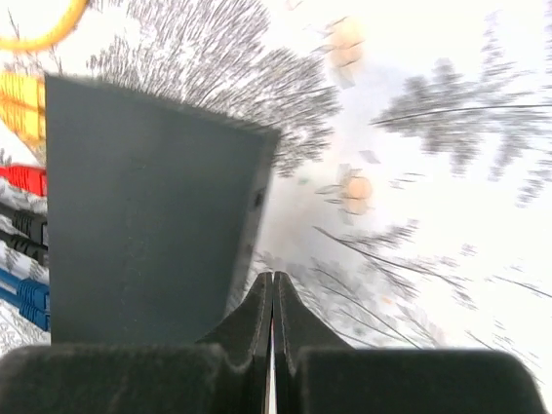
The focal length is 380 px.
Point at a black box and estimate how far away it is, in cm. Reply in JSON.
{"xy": [151, 210], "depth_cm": 16.8}
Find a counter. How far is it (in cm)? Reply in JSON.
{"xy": [433, 190], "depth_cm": 15.3}
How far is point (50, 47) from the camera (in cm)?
18.4
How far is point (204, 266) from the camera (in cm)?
17.1
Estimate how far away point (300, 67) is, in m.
0.153
